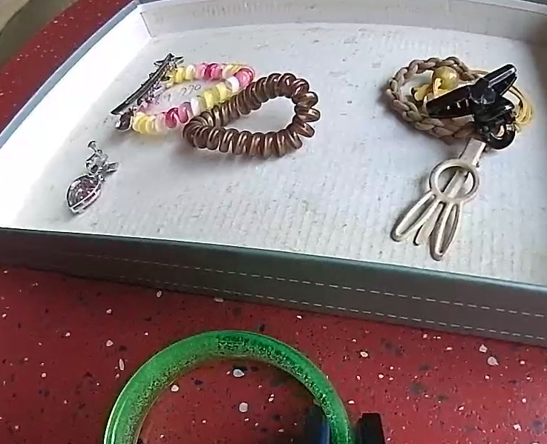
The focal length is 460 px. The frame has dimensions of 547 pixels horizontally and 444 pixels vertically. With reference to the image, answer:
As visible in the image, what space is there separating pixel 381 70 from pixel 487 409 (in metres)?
0.176

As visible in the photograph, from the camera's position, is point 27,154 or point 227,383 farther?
point 27,154

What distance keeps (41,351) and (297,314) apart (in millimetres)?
107

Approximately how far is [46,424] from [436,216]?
16.3cm

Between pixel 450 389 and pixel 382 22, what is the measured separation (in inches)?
8.98

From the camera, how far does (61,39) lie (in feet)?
1.321

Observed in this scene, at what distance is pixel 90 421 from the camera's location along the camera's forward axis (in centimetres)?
14.0

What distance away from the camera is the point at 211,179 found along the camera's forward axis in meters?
0.195

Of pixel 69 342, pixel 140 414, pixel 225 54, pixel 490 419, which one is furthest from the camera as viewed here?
pixel 225 54

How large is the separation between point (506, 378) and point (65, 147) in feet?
0.818

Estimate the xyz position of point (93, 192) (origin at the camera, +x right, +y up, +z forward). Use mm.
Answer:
(-84, 17, 202)

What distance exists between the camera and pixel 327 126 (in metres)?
0.203

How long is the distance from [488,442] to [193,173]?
0.157 m

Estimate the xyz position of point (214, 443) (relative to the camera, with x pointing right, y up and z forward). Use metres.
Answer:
(-0.020, -0.067, 0.127)

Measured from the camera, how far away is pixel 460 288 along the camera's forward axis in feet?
0.356

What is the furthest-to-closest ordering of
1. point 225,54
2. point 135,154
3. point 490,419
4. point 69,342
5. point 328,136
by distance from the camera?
point 225,54, point 135,154, point 328,136, point 69,342, point 490,419

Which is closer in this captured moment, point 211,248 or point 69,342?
point 211,248

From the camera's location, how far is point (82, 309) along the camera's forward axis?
6.79 inches

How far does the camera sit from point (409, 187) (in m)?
0.171

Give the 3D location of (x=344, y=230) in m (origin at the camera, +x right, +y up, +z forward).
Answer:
(0.026, -0.003, 0.164)

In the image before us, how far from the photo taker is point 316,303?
0.139m

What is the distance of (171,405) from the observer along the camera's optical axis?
0.454 feet
